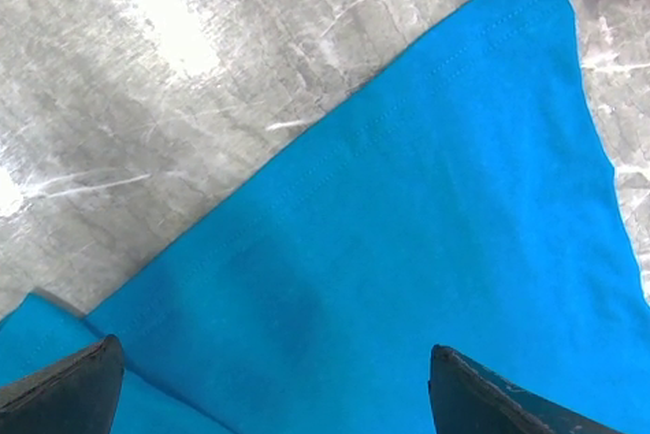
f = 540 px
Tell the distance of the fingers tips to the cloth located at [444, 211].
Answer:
about 12.8 centimetres
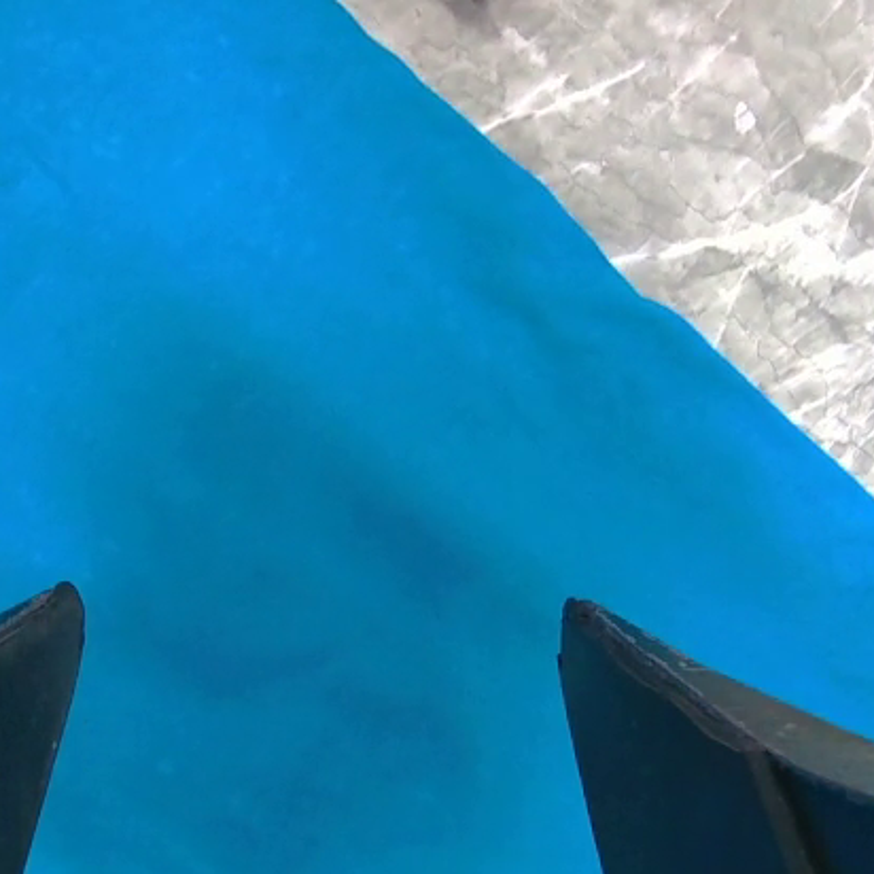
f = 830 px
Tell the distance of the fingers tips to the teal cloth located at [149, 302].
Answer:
about 9.5 centimetres
